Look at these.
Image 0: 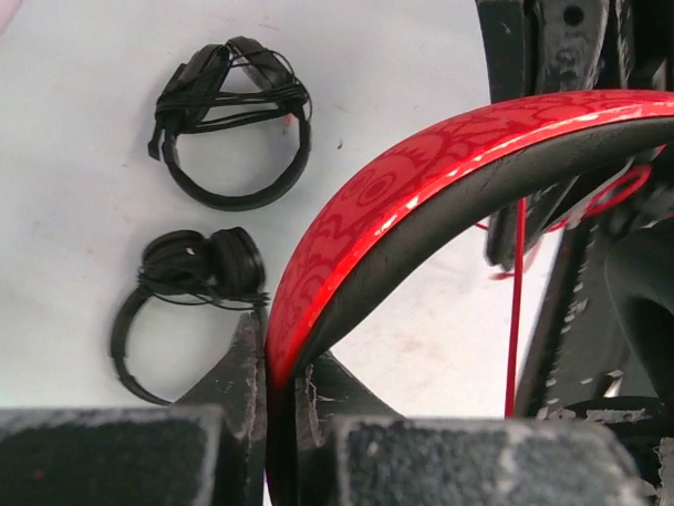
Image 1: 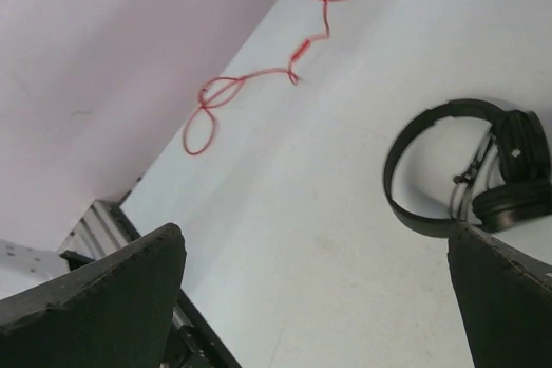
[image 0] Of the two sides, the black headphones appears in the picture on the left.
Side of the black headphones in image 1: right.
